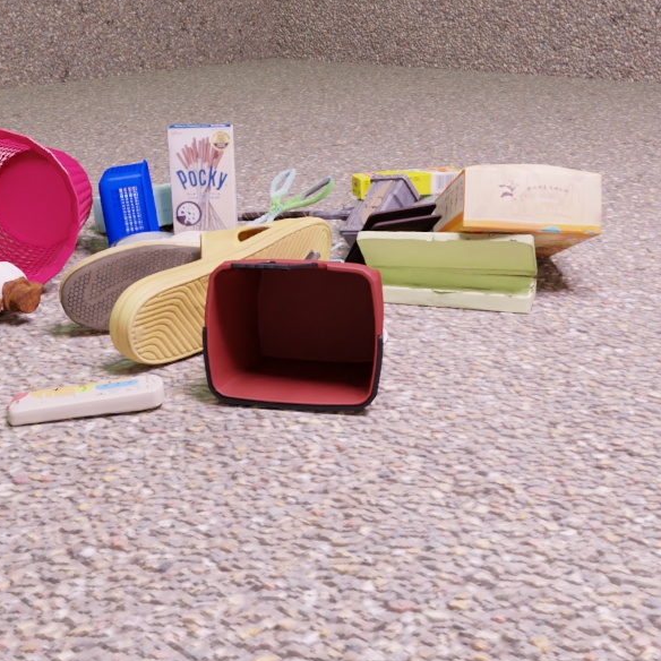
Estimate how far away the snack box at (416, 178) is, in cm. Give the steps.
Opposite edges: (351, 185), (453, 179)
True span ≈ 13.8 cm
Apparent span = √((453 − 351)² + (185 − 179)²) = 102 px
Focal length ≈ 1040 px
Depth = focal length × true span / apparent span = 1040 × 13.8 / 102 = 140.7 cm
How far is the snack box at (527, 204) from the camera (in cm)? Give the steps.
Opposite edges: (435, 201), (601, 219)
True span ≈ 18.4 cm
Apparent span = √((601 − 435)² + (219 − 201)²) = 167 px
Depth = focal length × true span / apparent span = 1040 × 18.4 / 167 = 114.6 cm
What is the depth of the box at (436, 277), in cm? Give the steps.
Opposite edges: (363, 261), (537, 266)
True span ≈ 18.4 cm
Apparent span = √((537 − 363)² + (266 − 261)²) = 174 px
Depth = focal length × true span / apparent span = 1040 × 18.4 / 174 = 110.0 cm
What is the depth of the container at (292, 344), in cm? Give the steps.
Opposite edges: (202, 335), (383, 335)
True span ≈ 14.5 cm
Apparent span = 383 − 202 = 181 px
Depth = focal length × true span / apparent span = 1040 × 14.5 / 181 = 83.3 cm
